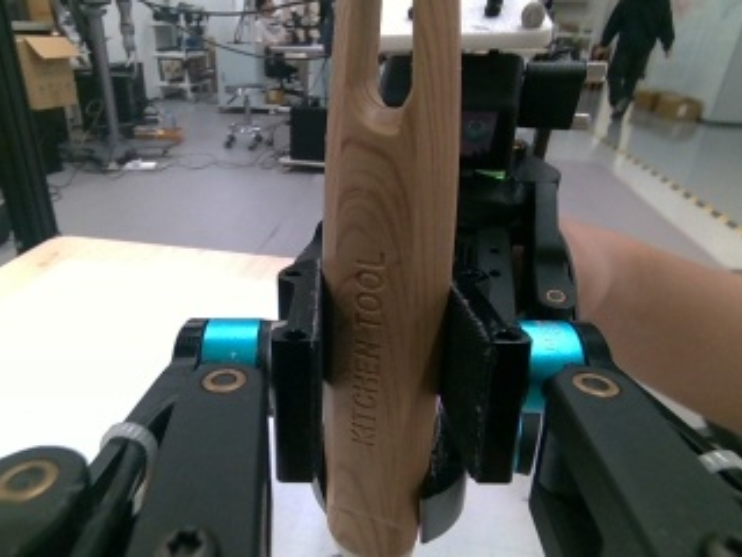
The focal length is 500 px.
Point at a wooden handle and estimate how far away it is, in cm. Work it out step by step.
Location: (383, 291)
Edges: (325, 274), (450, 280)
Apparent size = √((450 - 325)² + (280 - 274)²) = 125 px
Real size ≈ 2.3 cm
Distance from the camera = focal length × real size / apparent size = 500 × 2.3 / 125 = 9.2 cm
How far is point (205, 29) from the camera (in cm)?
462.2
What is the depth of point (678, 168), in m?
3.50
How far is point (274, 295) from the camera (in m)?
0.53
